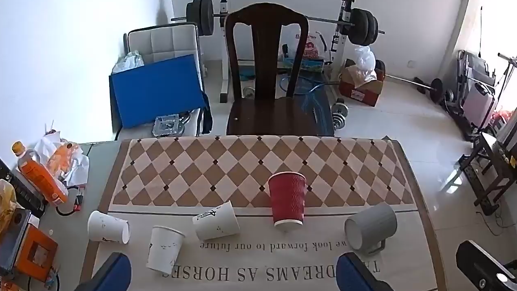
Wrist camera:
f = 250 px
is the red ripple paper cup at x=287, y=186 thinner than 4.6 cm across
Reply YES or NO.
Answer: NO
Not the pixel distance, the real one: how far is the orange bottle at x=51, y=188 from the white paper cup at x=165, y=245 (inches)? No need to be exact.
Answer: 15 in
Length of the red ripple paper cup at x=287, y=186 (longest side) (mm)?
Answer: 125 mm
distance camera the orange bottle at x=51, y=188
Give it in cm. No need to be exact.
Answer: 56 cm
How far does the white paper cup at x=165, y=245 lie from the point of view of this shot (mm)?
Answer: 483 mm
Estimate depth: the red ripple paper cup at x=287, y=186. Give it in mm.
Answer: 537 mm
